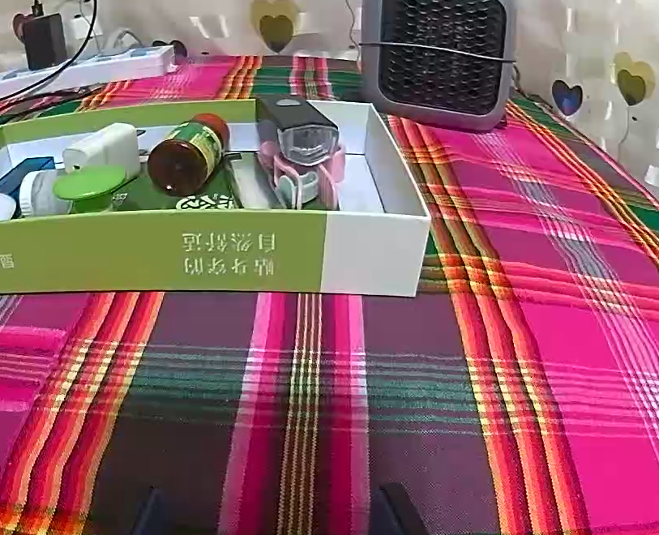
<question>depth of the charger at (104, 148)
Use centimetres. Return JSON.</question>
<answer>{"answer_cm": 23.2}</answer>
<question>depth of point (77, 504)
Use centimetres. Return JSON.</question>
<answer>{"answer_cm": 10.9}</answer>
<question>depth of point (209, 303)
Use centimetres. Return JSON.</question>
<answer>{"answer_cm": 18.1}</answer>
<question>depth of point (395, 472)
Use centimetres. Return JSON.</question>
<answer>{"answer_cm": 12.8}</answer>
<question>depth of point (255, 166)
Use centimetres. Return JSON.</question>
<answer>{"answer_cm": 26.1}</answer>
<question>depth of point (176, 152)
Use centimetres. Return JSON.</question>
<answer>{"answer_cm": 23.5}</answer>
<question>Tell me the distance from the viewpoint to point (625, 340). Use centimetres. Return JSON.</question>
<answer>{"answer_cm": 18.7}</answer>
